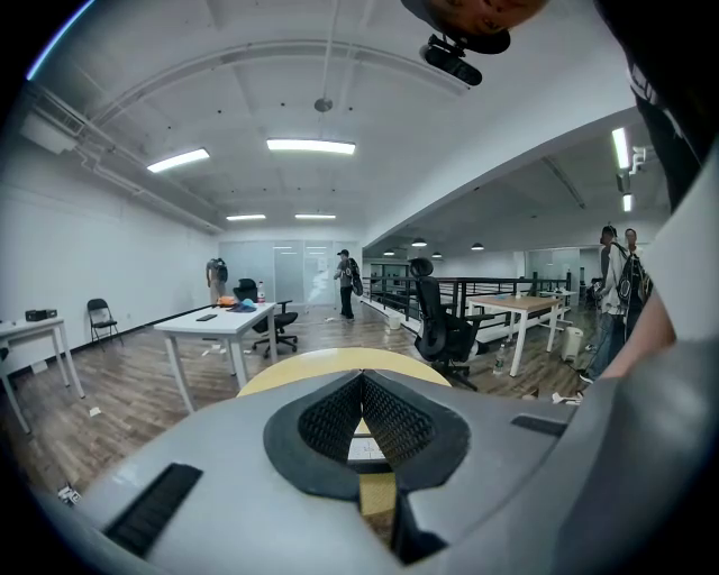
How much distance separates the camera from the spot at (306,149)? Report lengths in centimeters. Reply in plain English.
Measured from the camera, the spot at (306,149) is 286.5 centimeters away.
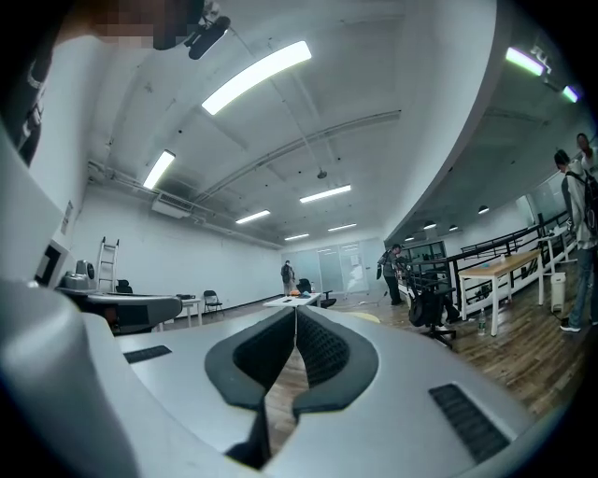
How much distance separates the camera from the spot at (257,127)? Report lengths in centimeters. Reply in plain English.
Measured from the camera, the spot at (257,127) is 199.5 centimeters away.
